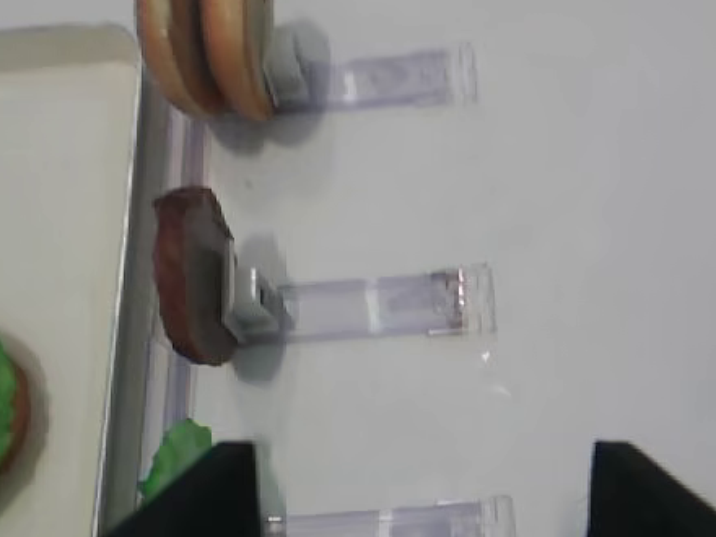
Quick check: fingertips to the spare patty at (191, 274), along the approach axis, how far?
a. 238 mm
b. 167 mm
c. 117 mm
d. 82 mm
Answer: a. 238 mm
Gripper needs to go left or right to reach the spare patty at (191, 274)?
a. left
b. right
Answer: a. left
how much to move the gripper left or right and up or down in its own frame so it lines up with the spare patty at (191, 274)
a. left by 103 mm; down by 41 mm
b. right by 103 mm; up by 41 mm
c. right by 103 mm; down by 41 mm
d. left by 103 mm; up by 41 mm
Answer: a. left by 103 mm; down by 41 mm
